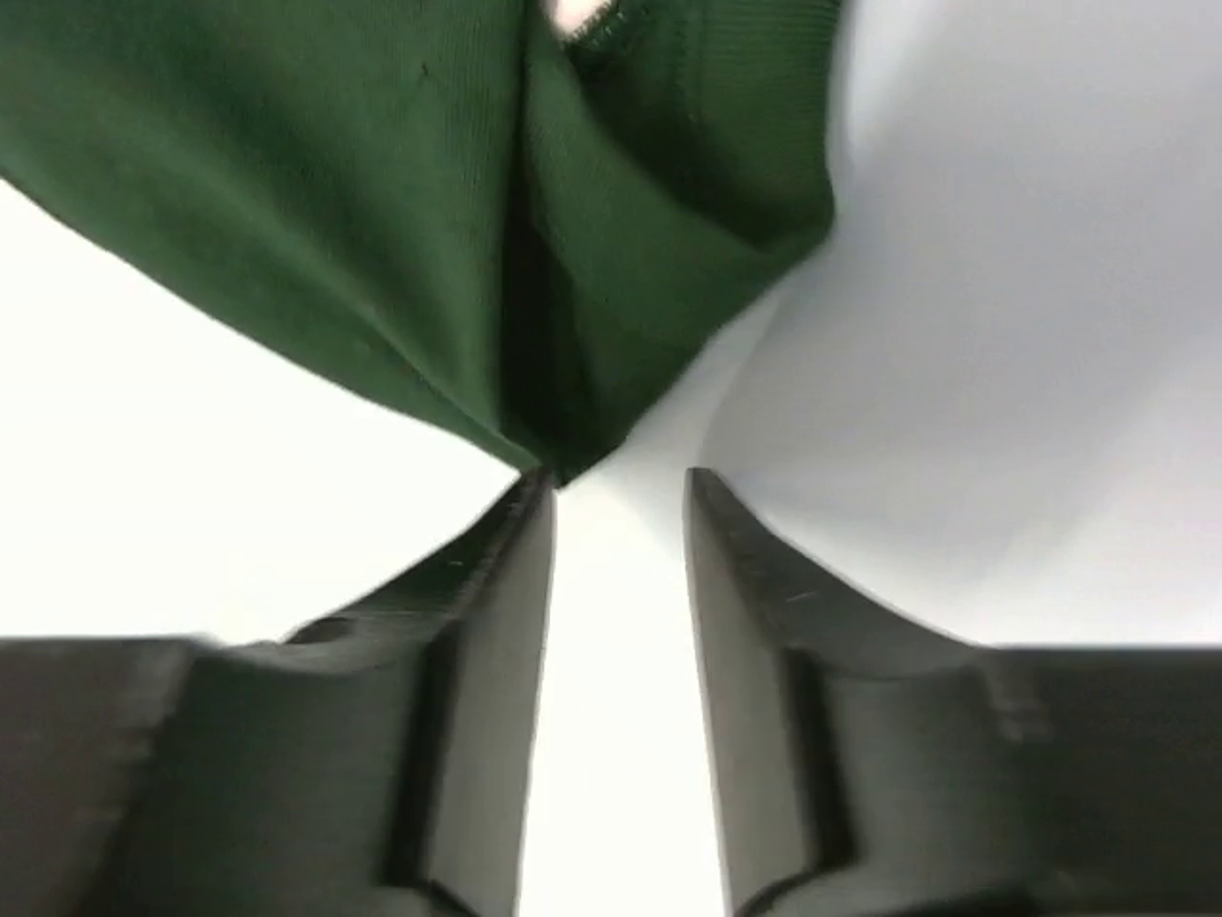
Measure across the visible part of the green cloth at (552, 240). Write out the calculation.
Real size ≈ 13.8 cm
Opposite edges: (94, 240), (818, 240)
Apparent size = 818 − 94 = 724 px
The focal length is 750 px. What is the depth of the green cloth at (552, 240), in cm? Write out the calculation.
Distance = focal length × real size ÷ apparent size = 750 × 13.8 ÷ 724 = 14.3 cm
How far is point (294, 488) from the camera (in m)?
0.20
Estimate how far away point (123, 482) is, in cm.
22.4
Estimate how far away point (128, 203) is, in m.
0.14
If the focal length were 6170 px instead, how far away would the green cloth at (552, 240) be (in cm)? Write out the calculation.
Distance = focal length × real size ÷ apparent size = 6170 × 13.8 ÷ 724 = 117.6 cm
